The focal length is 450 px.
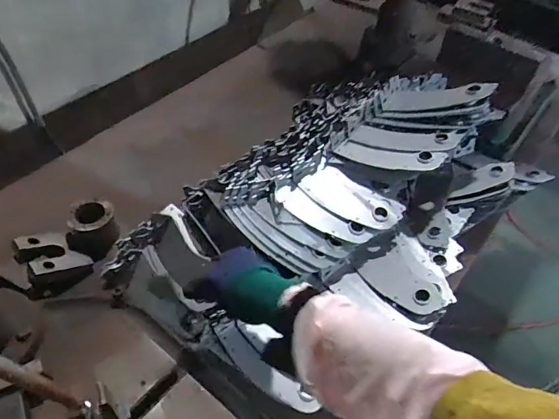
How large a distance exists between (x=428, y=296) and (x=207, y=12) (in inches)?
52.27

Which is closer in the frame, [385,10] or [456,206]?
[456,206]

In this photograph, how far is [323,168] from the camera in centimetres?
77.4

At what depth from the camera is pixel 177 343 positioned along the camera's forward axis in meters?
0.671

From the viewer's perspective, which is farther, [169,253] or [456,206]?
[456,206]

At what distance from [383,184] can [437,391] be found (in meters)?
0.457

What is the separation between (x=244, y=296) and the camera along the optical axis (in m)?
0.552

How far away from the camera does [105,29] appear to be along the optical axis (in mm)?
1326

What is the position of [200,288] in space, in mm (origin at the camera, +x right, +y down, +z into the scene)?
(-103, 102, 583)

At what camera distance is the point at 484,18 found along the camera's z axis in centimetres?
122.5

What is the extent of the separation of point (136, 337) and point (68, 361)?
0.298 ft

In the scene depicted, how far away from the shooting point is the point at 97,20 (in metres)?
1.295

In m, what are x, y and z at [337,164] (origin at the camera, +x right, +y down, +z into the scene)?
(0.100, -0.078, 0.773)

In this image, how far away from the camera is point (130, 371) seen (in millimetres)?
609

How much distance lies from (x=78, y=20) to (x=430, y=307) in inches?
46.64

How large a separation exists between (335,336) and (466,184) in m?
0.482

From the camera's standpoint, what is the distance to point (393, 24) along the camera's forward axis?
46.64 inches

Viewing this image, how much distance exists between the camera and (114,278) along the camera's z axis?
740 mm

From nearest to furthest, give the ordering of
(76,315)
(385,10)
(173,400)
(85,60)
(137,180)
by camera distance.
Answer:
(173,400) < (76,315) < (137,180) < (385,10) < (85,60)

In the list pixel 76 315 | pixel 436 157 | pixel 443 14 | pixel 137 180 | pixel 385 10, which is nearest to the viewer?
pixel 76 315

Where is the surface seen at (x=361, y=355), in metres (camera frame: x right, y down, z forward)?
(0.078, 0.138, 0.427)

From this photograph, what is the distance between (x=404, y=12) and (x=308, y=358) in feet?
3.258

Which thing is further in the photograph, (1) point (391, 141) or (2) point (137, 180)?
(2) point (137, 180)
